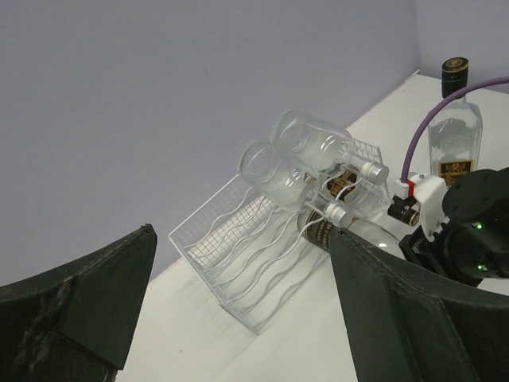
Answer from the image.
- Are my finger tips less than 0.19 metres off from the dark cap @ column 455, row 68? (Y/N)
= N.
